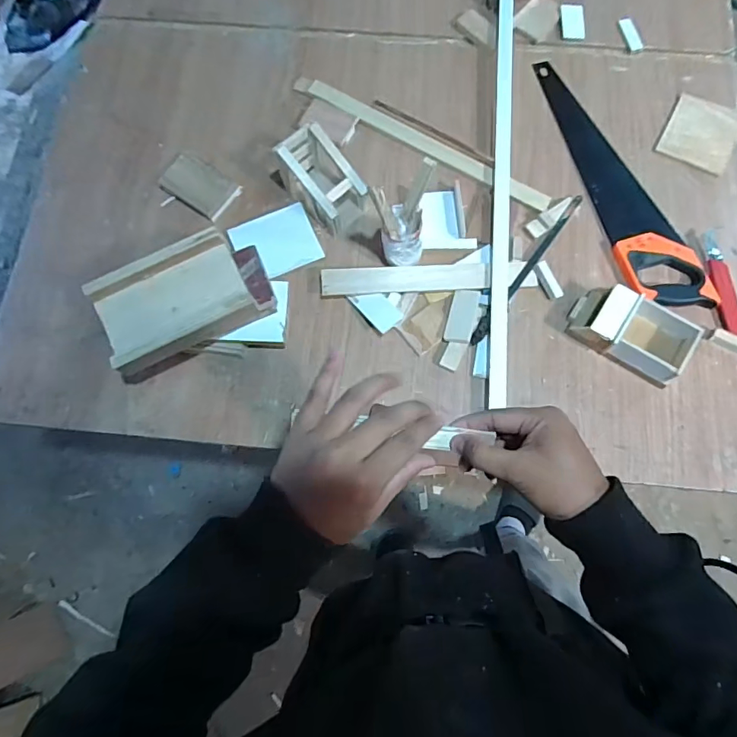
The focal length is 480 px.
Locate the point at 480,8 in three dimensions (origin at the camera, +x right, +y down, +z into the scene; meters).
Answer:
(0.214, -0.682, 0.915)

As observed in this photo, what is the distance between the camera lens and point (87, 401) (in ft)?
2.50

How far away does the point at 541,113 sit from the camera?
0.86 m

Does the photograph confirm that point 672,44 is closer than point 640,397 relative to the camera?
No

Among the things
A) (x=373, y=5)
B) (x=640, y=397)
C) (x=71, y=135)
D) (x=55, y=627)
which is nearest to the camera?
(x=640, y=397)

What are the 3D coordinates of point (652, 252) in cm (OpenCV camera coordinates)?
(45.0, -18.2, 74.0)

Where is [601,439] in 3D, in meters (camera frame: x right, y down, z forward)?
(0.347, 0.107, 0.694)

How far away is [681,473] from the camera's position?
0.67 meters

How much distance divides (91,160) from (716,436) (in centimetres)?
109.8

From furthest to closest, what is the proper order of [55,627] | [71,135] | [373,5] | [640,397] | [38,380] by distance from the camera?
1. [55,627]
2. [373,5]
3. [71,135]
4. [38,380]
5. [640,397]

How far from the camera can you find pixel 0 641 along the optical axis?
130.8cm

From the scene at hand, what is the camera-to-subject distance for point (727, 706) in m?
0.28

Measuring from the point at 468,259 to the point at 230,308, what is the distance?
0.38 m

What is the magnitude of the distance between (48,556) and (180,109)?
4.316 ft

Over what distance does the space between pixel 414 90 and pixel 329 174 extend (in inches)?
10.19

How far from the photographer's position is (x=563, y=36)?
90.2 cm

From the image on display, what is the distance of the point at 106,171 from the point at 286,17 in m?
0.46

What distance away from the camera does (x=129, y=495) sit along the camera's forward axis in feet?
4.80

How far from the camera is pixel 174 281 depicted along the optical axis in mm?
688

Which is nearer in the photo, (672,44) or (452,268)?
(452,268)

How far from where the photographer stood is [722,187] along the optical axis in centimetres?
80.0

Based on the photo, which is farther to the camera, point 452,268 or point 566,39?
point 566,39

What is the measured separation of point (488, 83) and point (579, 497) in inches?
32.57
